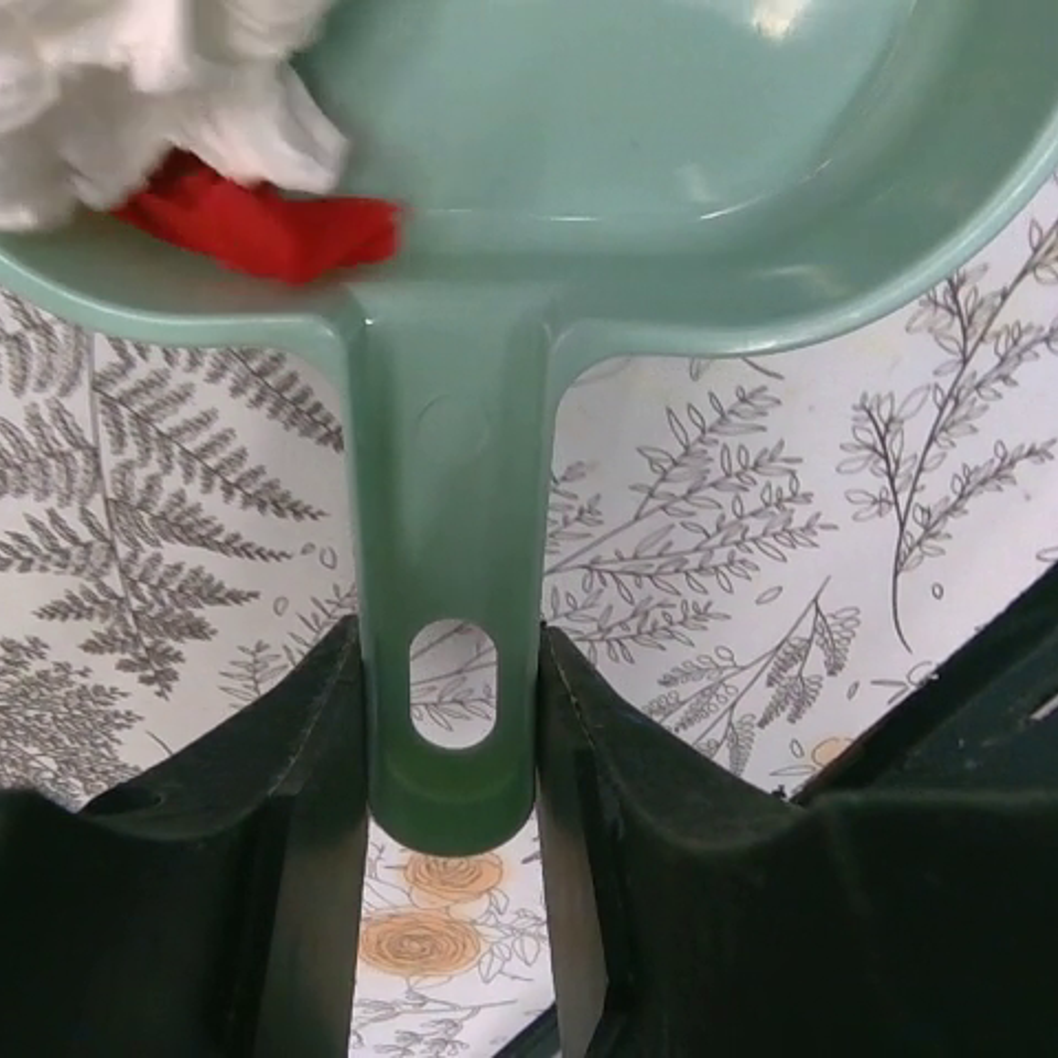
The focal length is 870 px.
Q: Not the length, the width: how wide is the handle @ column 448, row 380?
A: ~25 mm
Q: What's the distance to the handle @ column 448, row 380 from the camera position?
A: ~108 mm
Q: distance the dustpan @ column 653, row 177 and the handle @ column 448, row 380
A: ~45 mm
